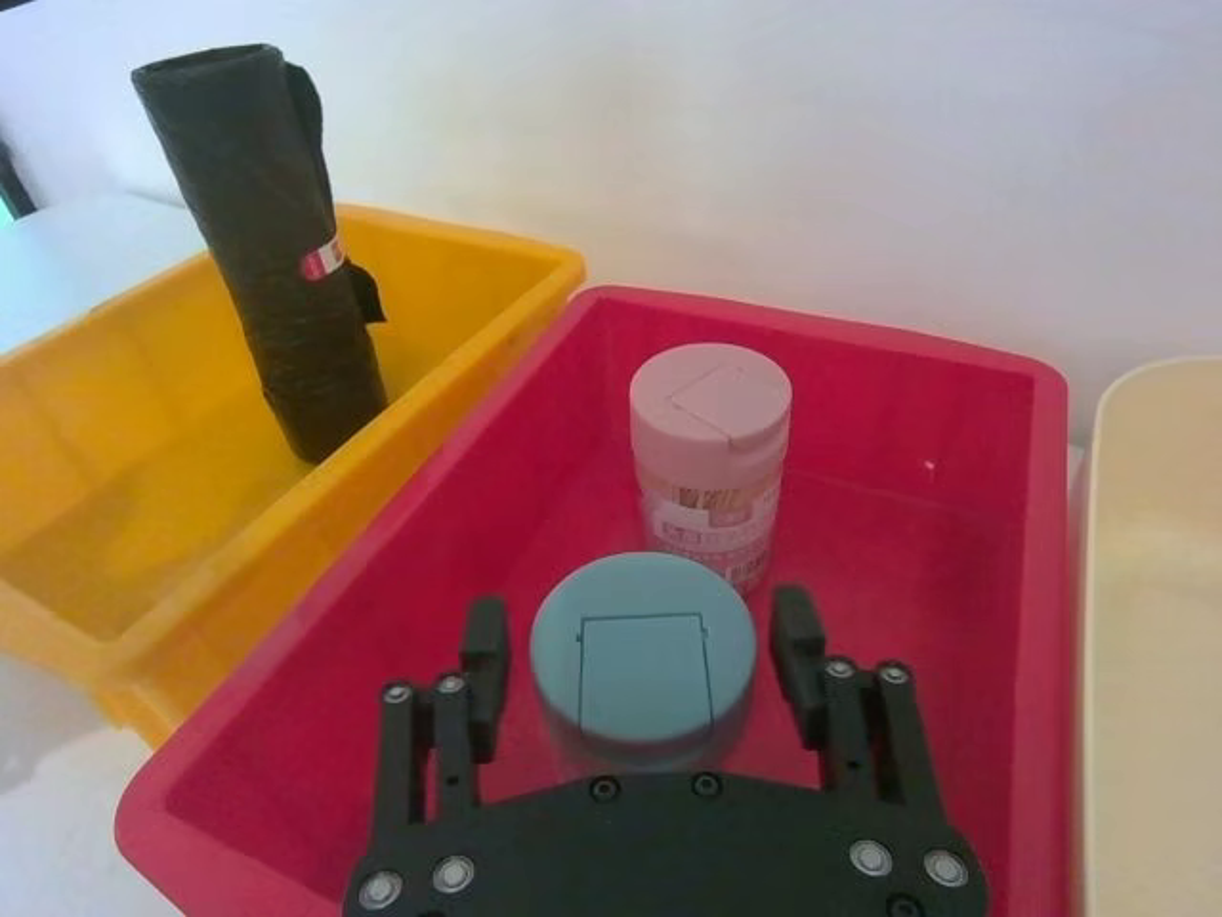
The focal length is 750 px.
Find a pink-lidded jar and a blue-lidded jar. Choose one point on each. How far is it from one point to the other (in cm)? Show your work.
Pink-lidded jar: pixel (709, 461), depth ~ 21.8 cm
Blue-lidded jar: pixel (634, 669), depth ~ 15.6 cm
Difference in the image plane ~ 4.9 cm
Depth difference = 21.8 - 15.6 = 6.2 cm
Total distance = sqrt(difference in the image plane**2 + depth difference**2) = sqrt(4.9**2 + 6.2**2) = 7.9 cm
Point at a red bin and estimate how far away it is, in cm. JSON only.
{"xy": [957, 553], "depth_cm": 27.7}
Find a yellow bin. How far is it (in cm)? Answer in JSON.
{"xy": [115, 480], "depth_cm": 33.8}
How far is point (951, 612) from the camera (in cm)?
25.9
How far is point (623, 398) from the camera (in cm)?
32.4
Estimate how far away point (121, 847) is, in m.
0.15
